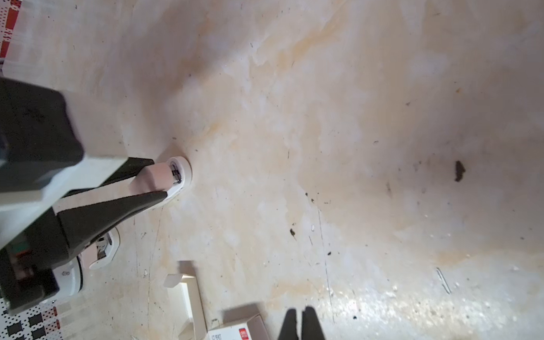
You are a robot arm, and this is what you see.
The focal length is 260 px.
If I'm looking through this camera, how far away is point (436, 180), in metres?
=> 0.117 metres
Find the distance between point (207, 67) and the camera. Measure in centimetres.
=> 21.4 centimetres
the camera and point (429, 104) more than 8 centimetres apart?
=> Yes
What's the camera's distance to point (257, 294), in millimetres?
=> 205 millimetres
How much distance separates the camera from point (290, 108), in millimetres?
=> 167 millimetres
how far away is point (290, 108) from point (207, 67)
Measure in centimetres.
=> 8.7 centimetres
